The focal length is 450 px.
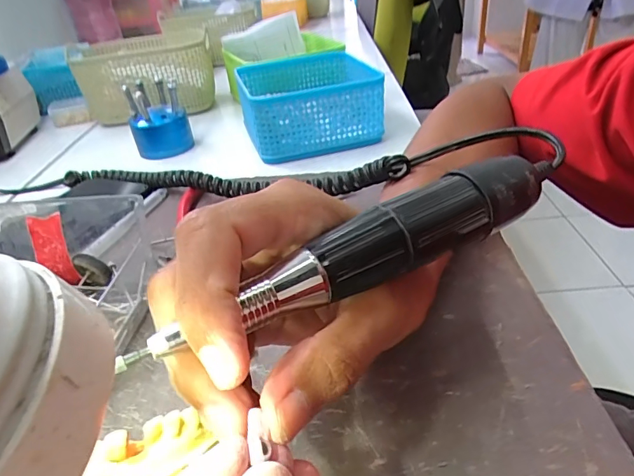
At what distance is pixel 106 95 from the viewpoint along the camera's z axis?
54.8 cm

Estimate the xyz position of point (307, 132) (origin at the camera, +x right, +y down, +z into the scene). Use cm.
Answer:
(-0.9, -9.9, 42.3)

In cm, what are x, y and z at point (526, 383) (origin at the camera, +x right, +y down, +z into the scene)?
(9.4, 6.5, 20.3)

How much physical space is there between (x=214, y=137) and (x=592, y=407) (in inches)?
16.98

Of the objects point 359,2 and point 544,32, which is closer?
point 359,2

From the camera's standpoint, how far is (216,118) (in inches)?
21.83

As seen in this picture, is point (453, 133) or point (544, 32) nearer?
point (453, 133)

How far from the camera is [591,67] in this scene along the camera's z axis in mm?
291

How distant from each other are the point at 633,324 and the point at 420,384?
4.506ft

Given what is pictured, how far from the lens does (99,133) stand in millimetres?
573

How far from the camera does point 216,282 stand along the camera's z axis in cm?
11.7

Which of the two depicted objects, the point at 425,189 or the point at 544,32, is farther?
the point at 544,32

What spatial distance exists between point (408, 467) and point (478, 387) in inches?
2.01

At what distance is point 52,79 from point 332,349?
65.2 centimetres

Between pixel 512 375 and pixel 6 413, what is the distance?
0.652 feet

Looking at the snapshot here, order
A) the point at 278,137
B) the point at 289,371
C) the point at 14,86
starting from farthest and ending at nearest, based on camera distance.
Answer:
the point at 14,86, the point at 278,137, the point at 289,371

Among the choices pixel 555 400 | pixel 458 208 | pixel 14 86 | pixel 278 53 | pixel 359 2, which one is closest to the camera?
pixel 458 208

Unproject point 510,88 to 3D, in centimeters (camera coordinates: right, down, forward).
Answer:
(14.7, -11.4, 34.4)

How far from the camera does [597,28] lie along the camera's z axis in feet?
5.155

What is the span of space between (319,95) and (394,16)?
0.561m

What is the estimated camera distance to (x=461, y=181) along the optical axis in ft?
0.552

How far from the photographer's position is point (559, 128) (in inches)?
12.16

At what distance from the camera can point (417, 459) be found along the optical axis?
18.0cm
